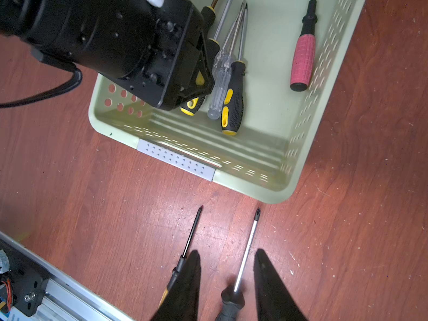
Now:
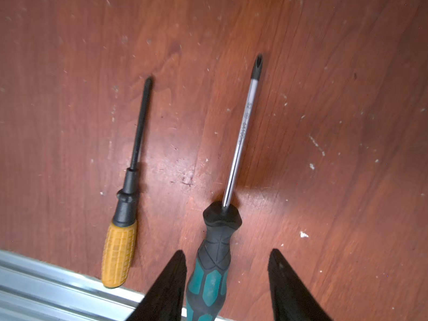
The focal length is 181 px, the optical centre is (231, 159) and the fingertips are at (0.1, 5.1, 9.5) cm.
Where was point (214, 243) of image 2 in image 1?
[226, 316]
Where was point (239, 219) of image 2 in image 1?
[243, 302]
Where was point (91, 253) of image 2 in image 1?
[146, 307]
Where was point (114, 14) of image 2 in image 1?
[188, 175]
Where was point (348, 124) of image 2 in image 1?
[313, 249]
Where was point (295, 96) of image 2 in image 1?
[280, 228]
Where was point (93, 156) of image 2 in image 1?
[162, 243]
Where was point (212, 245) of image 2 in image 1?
[225, 317]
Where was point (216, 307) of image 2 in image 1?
out of view
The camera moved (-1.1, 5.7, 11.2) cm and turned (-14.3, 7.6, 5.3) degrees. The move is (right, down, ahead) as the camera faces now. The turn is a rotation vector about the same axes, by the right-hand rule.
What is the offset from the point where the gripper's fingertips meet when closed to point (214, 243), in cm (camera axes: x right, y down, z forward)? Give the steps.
Match in image 1: (226, 316)
Lens distortion: small
Without the rotation = (226, 316) rotated by (14.3, -7.6, -5.3) degrees = (215, 251)
Shift in y = 251 - 243 = 8 px, too small to triangulate
Estimated depth ~ 13.2 cm
Right of the camera ~ -1.3 cm
Down from the camera ~ 5.7 cm
Offset = (right, down, depth) - fingertips = (-1.3, 5.7, 13.2) - (0.1, 5.1, 9.5) = (-1.4, 0.6, 3.7) cm
Between the fingers? no
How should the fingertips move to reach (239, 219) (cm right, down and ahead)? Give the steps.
Match in image 1: (243, 302)
Lens distortion: small, but non-square pixels can throw off triangulation
Estimated depth ~ 13.3 cm
Right of the camera ~ 0.6 cm
Down from the camera ~ 4.2 cm
Offset = (right, down, depth) - fingertips = (0.6, 4.2, 13.3) - (0.1, 5.1, 9.5) = (0.5, -0.9, 3.8) cm
Between the fingers? no
